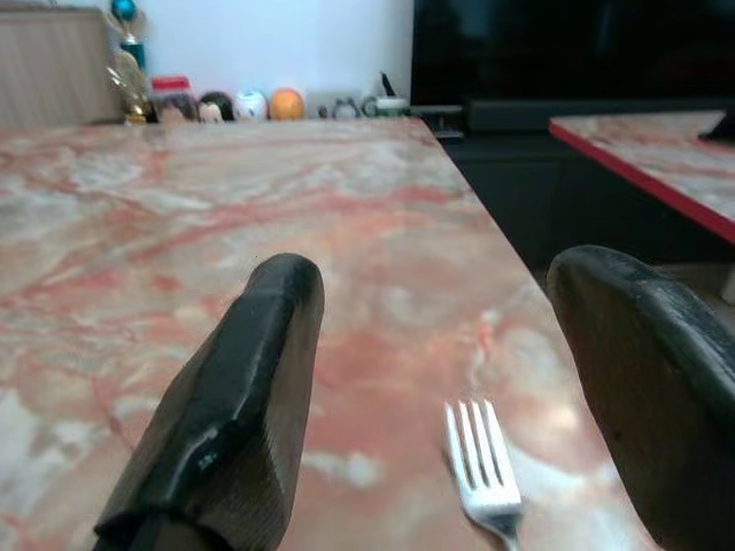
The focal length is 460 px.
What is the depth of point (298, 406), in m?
0.074
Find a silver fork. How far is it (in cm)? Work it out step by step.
Position in the image: (484, 478)
Edge pixels: (455, 484), (512, 468)
Span in pixels = sqrt((512 - 455)^2 + (484 - 468)^2) = 59 px
True span ≈ 2.6 cm
Depth = focal length * true span / span in pixels = 460 * 2.6 / 59 = 20.3 cm
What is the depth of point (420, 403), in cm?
23.9
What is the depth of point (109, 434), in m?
0.223
